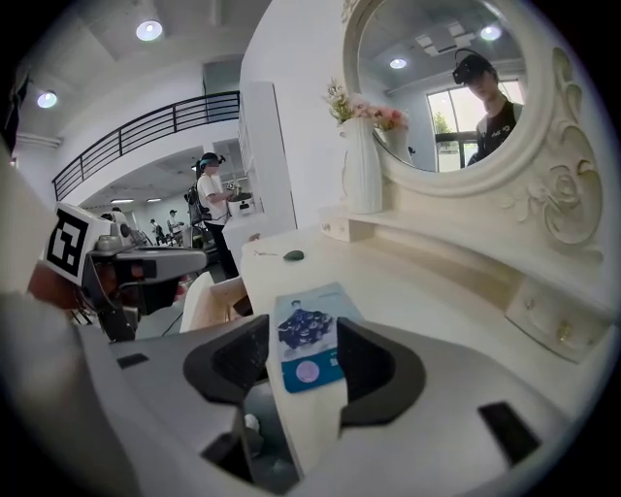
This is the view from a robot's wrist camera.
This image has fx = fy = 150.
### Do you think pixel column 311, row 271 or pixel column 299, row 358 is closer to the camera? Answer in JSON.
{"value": "pixel column 299, row 358"}

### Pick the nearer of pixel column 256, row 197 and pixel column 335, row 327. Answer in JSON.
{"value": "pixel column 335, row 327"}

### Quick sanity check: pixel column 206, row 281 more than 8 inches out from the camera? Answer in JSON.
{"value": true}

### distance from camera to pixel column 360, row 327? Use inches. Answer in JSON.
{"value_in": 2.9}

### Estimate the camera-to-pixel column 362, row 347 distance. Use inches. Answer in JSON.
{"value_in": 2.5}

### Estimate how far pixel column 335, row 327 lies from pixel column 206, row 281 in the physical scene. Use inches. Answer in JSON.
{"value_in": 17.2}

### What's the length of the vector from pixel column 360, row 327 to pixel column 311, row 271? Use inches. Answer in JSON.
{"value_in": 9.6}

